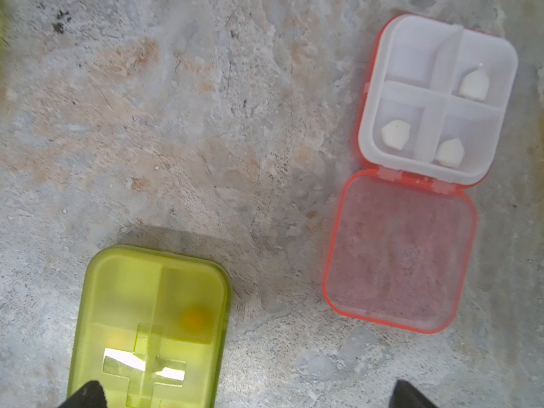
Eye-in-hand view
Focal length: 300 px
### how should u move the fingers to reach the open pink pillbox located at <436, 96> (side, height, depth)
9.6cm right, 7.6cm up, 9.7cm forward

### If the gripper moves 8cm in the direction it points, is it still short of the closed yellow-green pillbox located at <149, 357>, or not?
nope

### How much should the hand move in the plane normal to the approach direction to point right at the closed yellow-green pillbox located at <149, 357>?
4.5cm left, 2.6cm down

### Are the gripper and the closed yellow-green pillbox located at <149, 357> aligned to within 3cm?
nope

